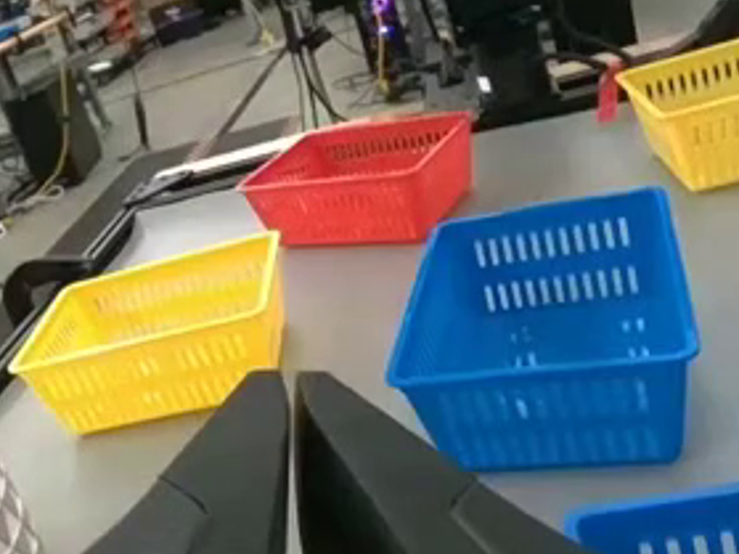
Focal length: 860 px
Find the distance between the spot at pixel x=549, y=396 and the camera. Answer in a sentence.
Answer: The camera sees the spot at pixel x=549, y=396 at a depth of 38.7 centimetres.
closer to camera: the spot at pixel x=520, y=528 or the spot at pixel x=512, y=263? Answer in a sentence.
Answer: Of the spot at pixel x=520, y=528 and the spot at pixel x=512, y=263, the shallower in depth is the spot at pixel x=520, y=528.
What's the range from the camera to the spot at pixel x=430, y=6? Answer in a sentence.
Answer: By my estimate, the spot at pixel x=430, y=6 is 76.5 centimetres from the camera.
